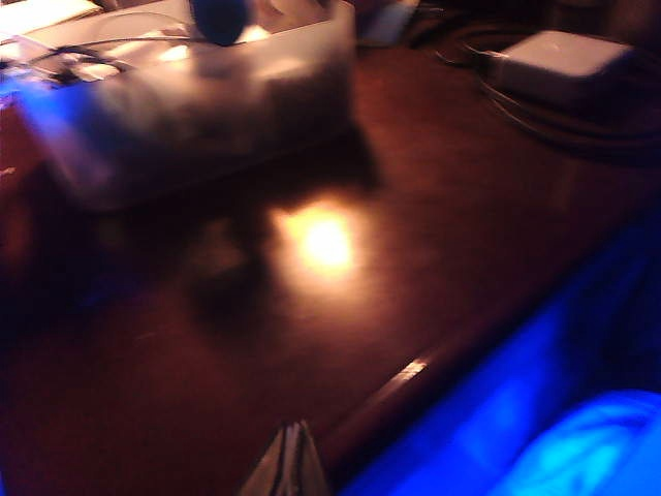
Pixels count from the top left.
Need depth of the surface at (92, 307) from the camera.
25.2 cm.

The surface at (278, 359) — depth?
21.7 cm.

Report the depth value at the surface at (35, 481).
18.3 cm.

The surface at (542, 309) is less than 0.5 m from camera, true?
Yes.

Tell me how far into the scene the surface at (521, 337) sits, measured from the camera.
23.2 cm.

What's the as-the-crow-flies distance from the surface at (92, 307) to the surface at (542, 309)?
23.5 cm.

